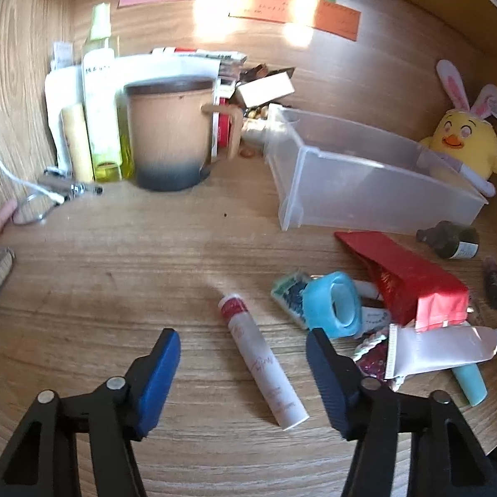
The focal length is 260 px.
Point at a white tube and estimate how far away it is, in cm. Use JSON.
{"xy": [281, 398], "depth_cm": 11.2}
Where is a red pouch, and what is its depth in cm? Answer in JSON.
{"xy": [415, 287], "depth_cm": 12.0}
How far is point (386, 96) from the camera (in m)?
0.33
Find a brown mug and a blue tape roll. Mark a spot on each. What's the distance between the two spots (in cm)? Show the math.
Brown mug: pixel (170, 111), depth ≈ 18.1 cm
Blue tape roll: pixel (327, 293), depth ≈ 13.4 cm
Offset across the image ≈ 18.2 cm
Depth offset = 18.1 − 13.4 = 4.7 cm
Straight-line distance = √(offset across the image² + depth offset²) = √(18.2² + 4.7²) = 18.8 cm
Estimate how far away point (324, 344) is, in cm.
9.4
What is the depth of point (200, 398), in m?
0.12
